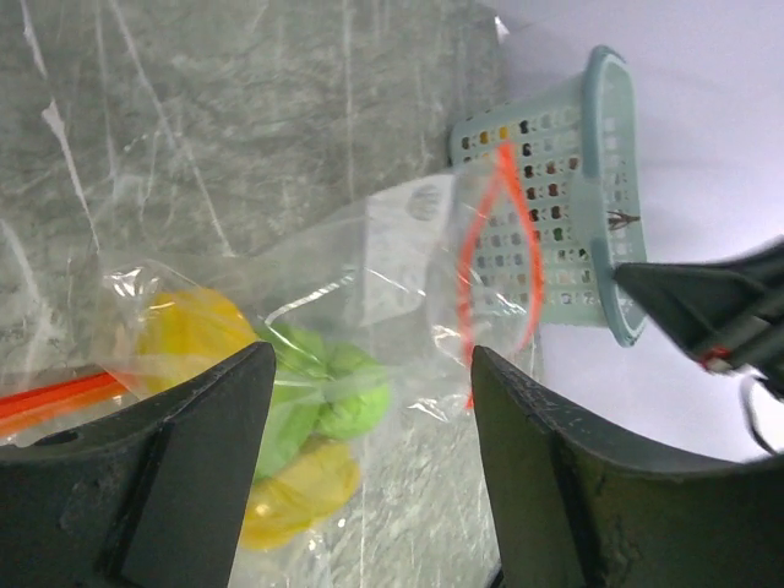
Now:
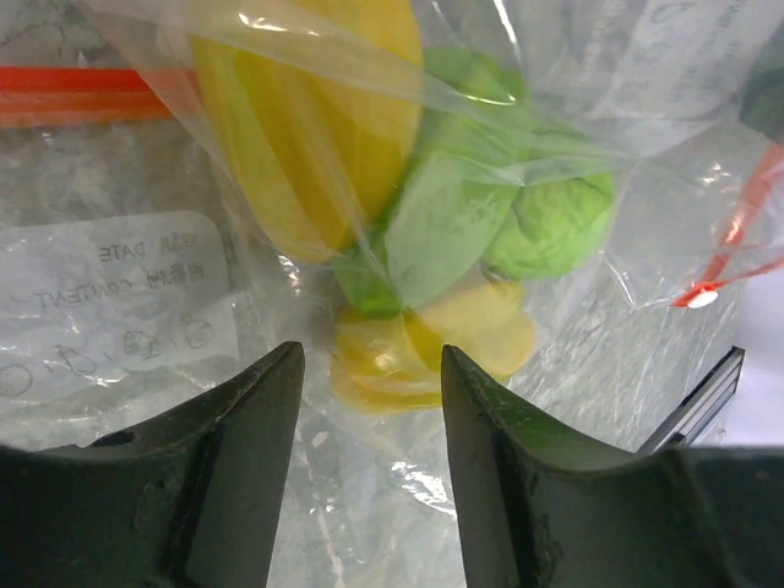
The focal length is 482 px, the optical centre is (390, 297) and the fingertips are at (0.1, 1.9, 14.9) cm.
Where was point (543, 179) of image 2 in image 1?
[336, 397]
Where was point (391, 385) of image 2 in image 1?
[270, 521]
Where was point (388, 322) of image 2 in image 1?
[259, 484]
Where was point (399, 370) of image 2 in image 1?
[273, 512]
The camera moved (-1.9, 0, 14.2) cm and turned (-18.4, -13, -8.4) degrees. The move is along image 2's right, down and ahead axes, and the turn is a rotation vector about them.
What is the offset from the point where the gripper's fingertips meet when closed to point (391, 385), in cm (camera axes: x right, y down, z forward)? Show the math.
In image 1: (270, 521)
Lens distortion: too large to triangulate
Depth by eye ≈ 17.5 cm
Right of the camera = (x - centre x) · depth / focal length = (391 - 390) · 17.5 / 482 = 0.0 cm
Down from the camera = (y - centre y) · depth / focal length = (385 - 297) · 17.5 / 482 = 3.2 cm
From the fingertips = (right, down, depth) - fingertips = (0.0, 3.2, 17.5) - (0.1, 1.9, 14.9) = (-0.1, 1.3, 2.6) cm
Is that point where the fingertips would close? no
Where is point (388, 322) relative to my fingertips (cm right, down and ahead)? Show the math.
In image 1: (259, 484)
Lens distortion: too large to triangulate
Depth by eye ≈ 16.7 cm
Right of the camera = (x - centre x) · depth / focal length = (388 - 390) · 16.7 / 482 = -0.1 cm
Down from the camera = (y - centre y) · depth / focal length = (322 - 297) · 16.7 / 482 = 0.9 cm
From the fingertips = (right, down, depth) - fingertips = (-0.1, 0.9, 16.7) - (0.1, 1.9, 14.9) = (-0.2, -1.0, 1.8) cm
Is that point where the fingertips would close? no
